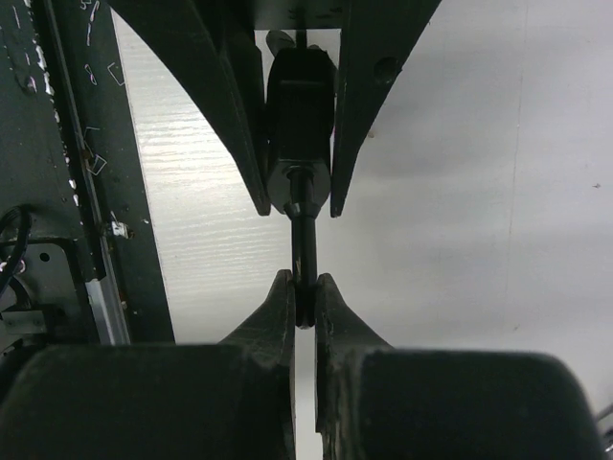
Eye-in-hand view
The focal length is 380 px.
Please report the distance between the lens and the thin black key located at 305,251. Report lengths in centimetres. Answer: 13.1 centimetres
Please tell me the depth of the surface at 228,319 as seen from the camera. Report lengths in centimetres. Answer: 26.8 centimetres
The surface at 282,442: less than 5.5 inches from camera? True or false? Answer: true
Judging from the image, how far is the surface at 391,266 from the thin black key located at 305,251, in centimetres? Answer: 14.0 centimetres
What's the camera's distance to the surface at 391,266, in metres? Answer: 0.258 metres
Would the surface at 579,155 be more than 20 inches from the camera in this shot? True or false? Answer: false
